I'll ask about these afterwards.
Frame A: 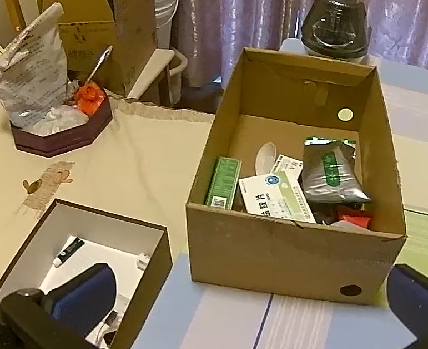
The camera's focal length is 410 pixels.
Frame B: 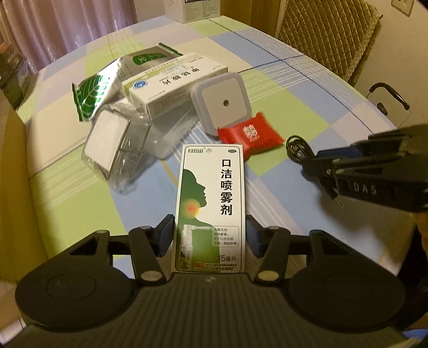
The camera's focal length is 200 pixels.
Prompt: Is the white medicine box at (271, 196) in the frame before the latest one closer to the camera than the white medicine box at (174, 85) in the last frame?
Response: no

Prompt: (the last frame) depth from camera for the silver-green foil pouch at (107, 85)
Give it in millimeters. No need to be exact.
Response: 232

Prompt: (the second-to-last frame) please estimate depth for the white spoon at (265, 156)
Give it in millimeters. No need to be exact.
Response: 613

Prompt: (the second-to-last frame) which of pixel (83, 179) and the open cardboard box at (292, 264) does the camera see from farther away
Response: pixel (83, 179)

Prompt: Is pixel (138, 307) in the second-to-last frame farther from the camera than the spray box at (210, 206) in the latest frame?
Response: yes

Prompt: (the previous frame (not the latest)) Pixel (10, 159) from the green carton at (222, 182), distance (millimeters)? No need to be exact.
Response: 793

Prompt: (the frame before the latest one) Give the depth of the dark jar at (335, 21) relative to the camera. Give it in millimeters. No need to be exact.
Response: 681

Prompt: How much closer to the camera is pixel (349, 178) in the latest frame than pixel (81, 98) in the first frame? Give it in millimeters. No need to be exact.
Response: 1036

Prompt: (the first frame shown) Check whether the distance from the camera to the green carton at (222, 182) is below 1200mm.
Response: yes

